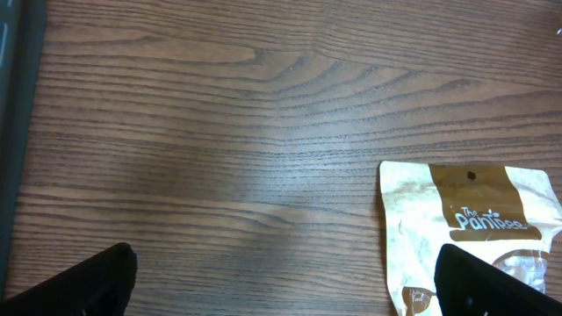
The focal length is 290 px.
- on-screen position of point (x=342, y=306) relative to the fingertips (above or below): Below
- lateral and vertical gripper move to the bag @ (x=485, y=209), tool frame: Right: 0.162 meters, then down: 0.063 meters
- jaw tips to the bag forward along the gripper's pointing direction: 0.114 meters
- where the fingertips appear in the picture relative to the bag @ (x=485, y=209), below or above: Below
